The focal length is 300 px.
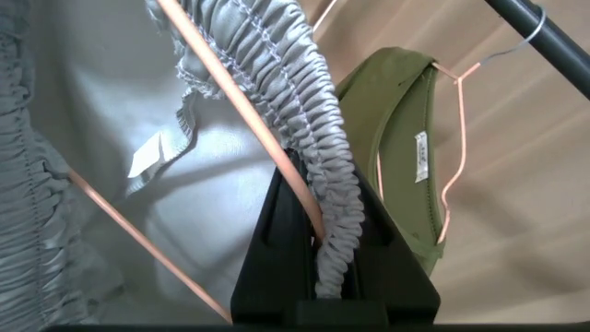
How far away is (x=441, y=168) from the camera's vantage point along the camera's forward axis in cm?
59.8

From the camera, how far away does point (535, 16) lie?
0.250 meters

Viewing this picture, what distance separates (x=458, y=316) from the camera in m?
0.772

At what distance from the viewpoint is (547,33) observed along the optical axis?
249mm

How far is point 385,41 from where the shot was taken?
0.569m

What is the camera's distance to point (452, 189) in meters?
0.607

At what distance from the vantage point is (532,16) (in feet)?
0.822

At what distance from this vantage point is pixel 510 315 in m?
0.683
